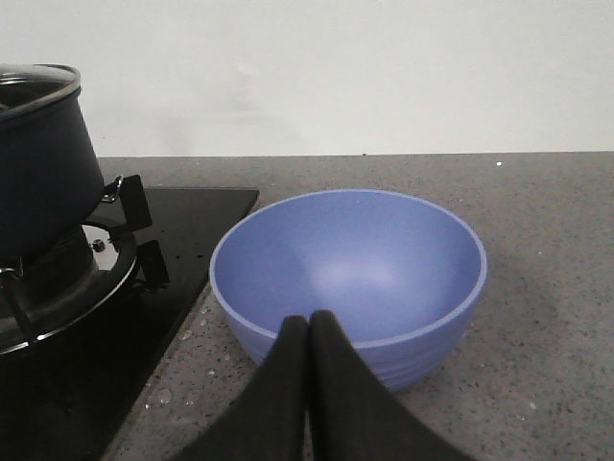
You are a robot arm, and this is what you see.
camera depth of the spot at pixel column 388, row 402 ... 7 cm
the spot at pixel column 518, row 287 z-depth ... 33 cm
viewer distance to the spot at pixel column 222, row 344 ... 31 cm
the spot at pixel column 541, row 202 camera depth ... 43 cm
true distance the spot at pixel column 68, row 206 to the spot at pixel column 222, row 344 ... 14 cm
farther one between the spot at pixel column 68, row 206 and the spot at pixel column 216, row 26 ... the spot at pixel column 216, row 26
depth to the spot at pixel column 549, row 358 ... 27 cm
the spot at pixel column 549, row 358 → the spot at pixel column 541, row 202 length ... 20 cm
